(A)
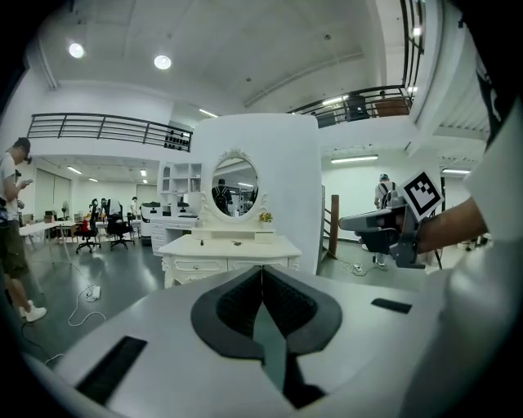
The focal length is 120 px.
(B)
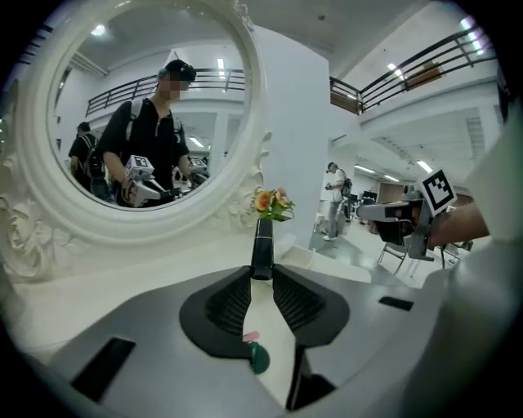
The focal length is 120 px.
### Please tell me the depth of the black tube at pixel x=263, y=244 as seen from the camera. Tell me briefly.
5.0 in, roughly.

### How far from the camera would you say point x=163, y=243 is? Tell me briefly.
7.7 in or so.

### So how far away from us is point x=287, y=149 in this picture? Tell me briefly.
Approximately 24.7 in.

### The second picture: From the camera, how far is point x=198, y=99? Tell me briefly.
That's 79.6 in.

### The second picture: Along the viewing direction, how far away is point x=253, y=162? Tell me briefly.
Point x=253, y=162 sits about 13.2 in away.

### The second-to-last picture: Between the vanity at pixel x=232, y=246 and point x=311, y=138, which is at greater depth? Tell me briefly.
Farther: point x=311, y=138

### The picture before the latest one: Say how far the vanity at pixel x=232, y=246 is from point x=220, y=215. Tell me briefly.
I'd say 13.9 in.

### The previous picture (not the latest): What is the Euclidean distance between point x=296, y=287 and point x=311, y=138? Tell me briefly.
roughly 56.2 in

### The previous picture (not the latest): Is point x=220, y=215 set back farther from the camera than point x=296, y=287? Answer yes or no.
Yes

